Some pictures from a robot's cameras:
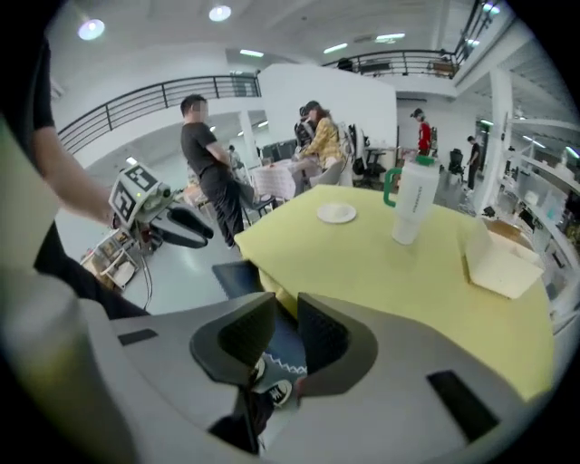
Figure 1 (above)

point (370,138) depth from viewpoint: 252 cm
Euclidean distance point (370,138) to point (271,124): 331 cm
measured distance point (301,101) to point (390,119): 234 cm
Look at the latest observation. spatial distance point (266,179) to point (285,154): 252 cm
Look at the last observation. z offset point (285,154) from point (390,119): 171 cm
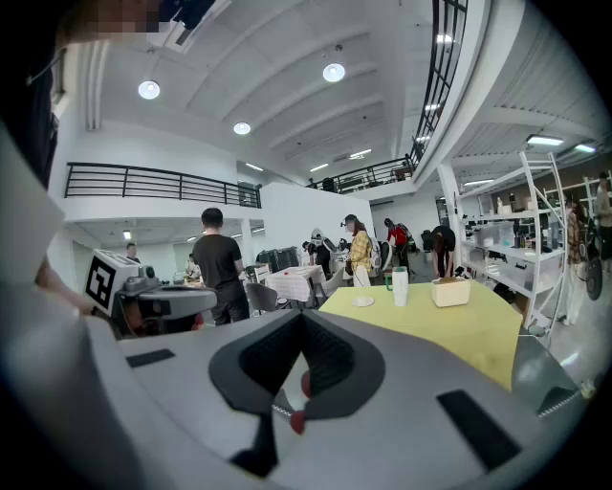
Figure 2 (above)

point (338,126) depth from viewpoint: 564 cm
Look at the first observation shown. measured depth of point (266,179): 174 cm
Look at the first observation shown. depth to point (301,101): 297 cm
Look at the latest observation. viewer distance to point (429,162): 257 cm
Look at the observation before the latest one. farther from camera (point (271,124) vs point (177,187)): Point (177,187)
